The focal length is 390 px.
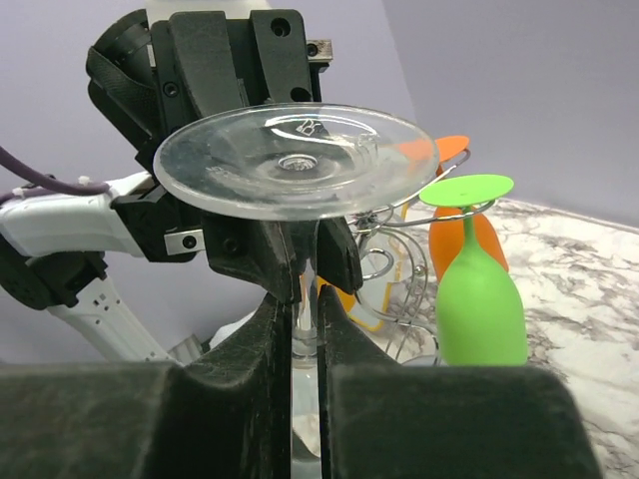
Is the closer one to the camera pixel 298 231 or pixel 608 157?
pixel 298 231

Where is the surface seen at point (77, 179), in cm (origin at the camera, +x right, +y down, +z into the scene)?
(-43.9, -11.3, 69.4)

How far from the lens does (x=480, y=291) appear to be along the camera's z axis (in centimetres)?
33.4

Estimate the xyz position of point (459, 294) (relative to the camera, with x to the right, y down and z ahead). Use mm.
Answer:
(121, 46, 344)

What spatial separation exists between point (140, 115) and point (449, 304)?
28.5cm

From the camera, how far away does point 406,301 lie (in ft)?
2.373

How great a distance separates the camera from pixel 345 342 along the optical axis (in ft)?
0.286

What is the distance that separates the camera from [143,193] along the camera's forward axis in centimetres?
29.3

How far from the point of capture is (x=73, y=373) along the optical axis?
0.110 feet

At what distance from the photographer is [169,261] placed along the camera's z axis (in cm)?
30.3

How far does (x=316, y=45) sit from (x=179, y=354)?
0.815m

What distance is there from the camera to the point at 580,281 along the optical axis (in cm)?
62.6

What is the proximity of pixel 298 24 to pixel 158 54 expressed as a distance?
0.057m

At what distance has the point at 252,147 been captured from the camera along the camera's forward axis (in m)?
0.121

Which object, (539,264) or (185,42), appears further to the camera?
(539,264)

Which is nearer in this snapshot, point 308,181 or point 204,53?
point 308,181

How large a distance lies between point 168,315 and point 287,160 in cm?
81.7

